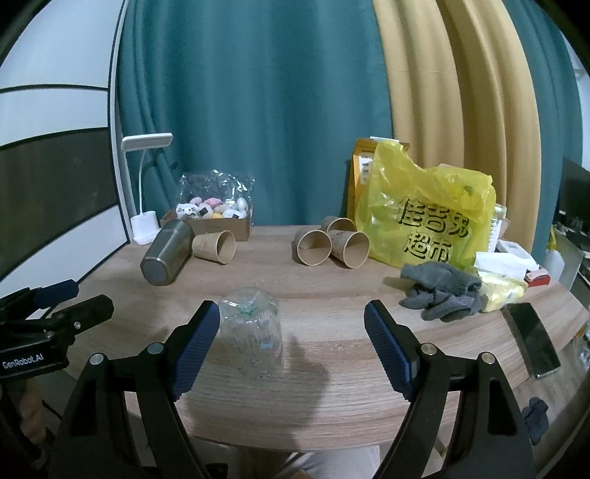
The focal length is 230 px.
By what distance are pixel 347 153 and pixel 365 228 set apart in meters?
0.231

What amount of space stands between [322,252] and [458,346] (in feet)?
1.069

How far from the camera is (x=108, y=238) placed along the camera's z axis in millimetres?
503

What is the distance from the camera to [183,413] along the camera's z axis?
17.4cm

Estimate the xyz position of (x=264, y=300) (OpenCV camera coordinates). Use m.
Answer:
(-0.025, 0.054, 0.203)

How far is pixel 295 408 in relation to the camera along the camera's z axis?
0.193 m

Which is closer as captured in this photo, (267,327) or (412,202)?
(267,327)

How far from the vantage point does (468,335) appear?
0.244 meters

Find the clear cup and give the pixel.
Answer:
(253,332)

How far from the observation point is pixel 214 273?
0.447 metres

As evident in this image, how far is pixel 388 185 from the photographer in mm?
436

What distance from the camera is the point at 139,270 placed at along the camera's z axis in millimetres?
447

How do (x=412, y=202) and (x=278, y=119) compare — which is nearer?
(x=412, y=202)

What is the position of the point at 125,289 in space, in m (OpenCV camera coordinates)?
(-0.346, 0.101, 0.376)

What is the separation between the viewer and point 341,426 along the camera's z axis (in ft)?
0.550

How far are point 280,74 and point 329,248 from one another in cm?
49.1

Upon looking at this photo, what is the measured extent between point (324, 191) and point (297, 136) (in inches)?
6.83
